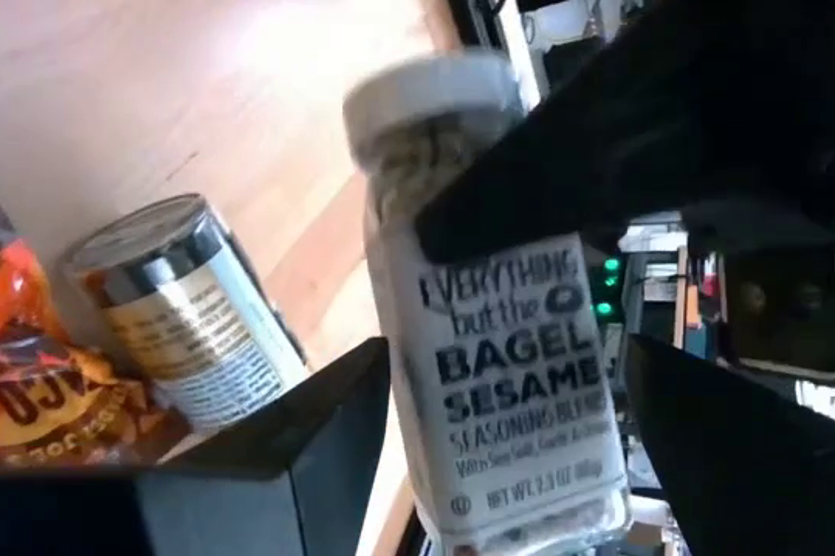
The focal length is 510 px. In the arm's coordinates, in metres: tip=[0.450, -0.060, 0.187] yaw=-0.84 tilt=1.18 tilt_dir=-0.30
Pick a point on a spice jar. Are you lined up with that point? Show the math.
Spice jar: pixel (516, 356)
Spot straight below the gripper: (499, 364)
Offset right in the image ≈ -0.004 m
Offset up in the image ≈ 0.002 m
Image right, in the arm's axes = (cos(yaw), sin(yaw)) = (cos(-0.84), sin(-0.84)) = (0.667, -0.745)
Image up, in the arm's axes = (-sin(yaw), cos(yaw)) = (0.745, 0.667)
Move = offset right × image right + offset up × image up = -0.004 × (0.667, -0.745) + 0.002 × (0.745, 0.667) = (-0.001, 0.004) m
New position = tip + move = (0.450, -0.060) + (-0.001, 0.004) = (0.449, -0.056) m
Length of the move = √((-0.001)² + 0.004²) = 0.004 m
Lined up (within 0.02 m)? 0.004 < 0.02, so yes
